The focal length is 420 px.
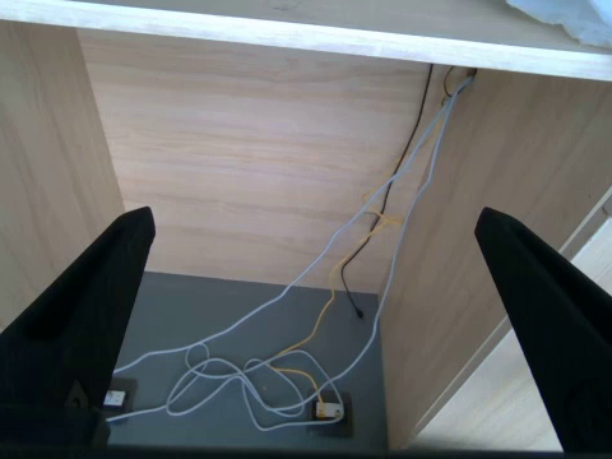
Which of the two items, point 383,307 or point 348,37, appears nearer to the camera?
point 348,37

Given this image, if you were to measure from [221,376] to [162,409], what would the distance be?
6.46 inches

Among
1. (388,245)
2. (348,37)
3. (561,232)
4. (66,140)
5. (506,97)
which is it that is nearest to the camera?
(348,37)

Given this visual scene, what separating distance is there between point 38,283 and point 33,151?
24.7 centimetres

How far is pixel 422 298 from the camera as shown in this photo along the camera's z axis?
966 millimetres

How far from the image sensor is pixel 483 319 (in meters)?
0.692

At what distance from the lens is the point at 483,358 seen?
679mm

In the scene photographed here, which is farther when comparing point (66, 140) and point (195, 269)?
point (195, 269)

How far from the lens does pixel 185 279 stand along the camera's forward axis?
1.338m

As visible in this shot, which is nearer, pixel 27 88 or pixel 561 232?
pixel 561 232

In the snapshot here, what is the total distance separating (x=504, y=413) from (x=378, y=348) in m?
0.462

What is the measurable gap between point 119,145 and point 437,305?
2.589 feet

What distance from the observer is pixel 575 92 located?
535mm

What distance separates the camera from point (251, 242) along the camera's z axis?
123.1 centimetres

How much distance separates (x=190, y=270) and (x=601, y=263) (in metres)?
1.084

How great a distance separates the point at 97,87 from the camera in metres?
0.912

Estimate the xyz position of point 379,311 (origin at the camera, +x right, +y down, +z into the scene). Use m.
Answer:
(0.213, 0.245, 1.297)

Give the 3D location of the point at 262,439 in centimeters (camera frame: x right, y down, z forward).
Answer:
(-11.0, 52.0, 107.4)

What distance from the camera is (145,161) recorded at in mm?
1045

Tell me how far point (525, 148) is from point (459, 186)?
210 millimetres

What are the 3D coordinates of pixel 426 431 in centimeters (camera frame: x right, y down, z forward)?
(24.3, 41.2, 89.9)

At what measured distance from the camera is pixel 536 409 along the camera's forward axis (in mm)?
789

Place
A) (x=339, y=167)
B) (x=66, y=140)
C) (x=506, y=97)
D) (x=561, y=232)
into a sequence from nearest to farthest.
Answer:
(x=561, y=232), (x=506, y=97), (x=66, y=140), (x=339, y=167)
